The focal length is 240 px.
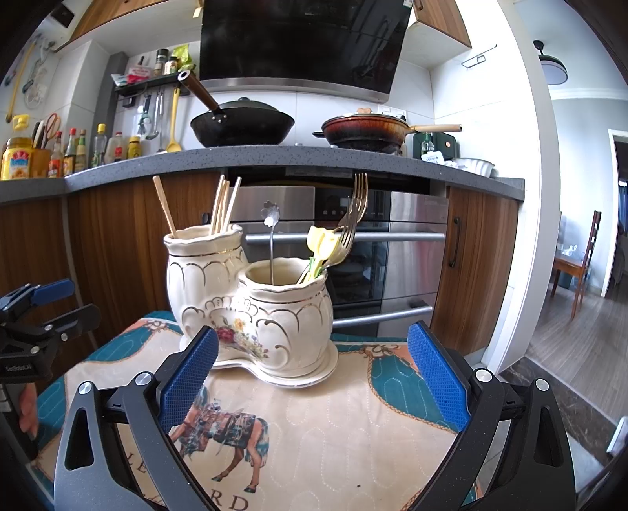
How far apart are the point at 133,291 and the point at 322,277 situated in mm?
531

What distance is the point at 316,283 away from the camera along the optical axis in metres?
0.197

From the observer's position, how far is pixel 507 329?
29.38 inches

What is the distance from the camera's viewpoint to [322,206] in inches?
20.84

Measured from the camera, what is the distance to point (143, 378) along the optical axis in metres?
0.062

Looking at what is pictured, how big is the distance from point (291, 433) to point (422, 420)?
0.117m

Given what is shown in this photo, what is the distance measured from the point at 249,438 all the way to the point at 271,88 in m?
1.180

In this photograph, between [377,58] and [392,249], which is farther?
[377,58]

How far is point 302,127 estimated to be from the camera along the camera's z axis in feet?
3.220

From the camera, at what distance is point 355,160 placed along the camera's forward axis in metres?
0.487

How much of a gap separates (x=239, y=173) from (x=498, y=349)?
46.59 inches

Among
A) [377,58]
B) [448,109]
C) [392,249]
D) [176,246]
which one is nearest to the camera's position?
[176,246]

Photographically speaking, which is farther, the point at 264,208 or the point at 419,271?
the point at 419,271

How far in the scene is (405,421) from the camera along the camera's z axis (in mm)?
170

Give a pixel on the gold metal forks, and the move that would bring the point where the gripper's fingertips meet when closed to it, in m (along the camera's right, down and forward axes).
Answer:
(355, 212), offset (0.039, -0.083, 0.104)

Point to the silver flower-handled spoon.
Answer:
(270,232)

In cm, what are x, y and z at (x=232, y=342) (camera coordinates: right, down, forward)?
(-7.8, 8.0, 21.4)

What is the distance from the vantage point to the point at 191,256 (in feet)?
0.635

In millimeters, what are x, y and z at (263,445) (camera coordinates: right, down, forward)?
(-42, 151, 152)

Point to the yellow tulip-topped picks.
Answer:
(322, 241)
